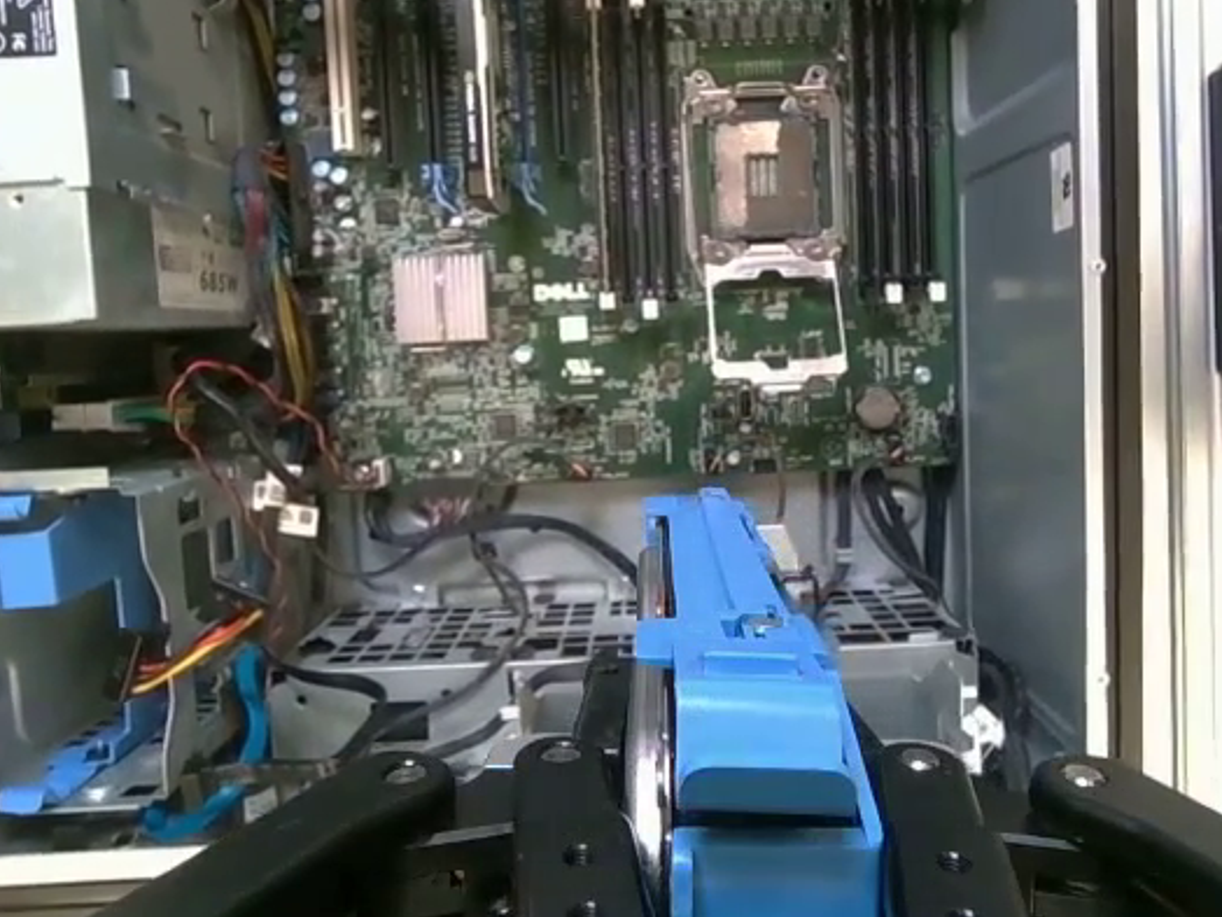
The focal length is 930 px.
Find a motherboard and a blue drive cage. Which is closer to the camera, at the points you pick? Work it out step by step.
Motherboard: pixel (614, 117), depth: about 44.0 cm
Blue drive cage: pixel (780, 834), depth: about 9.5 cm
Compare the depths: 9.5 < 44.0
Closer to the camera: blue drive cage
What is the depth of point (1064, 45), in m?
0.322
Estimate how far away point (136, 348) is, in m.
0.405
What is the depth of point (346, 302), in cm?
45.0
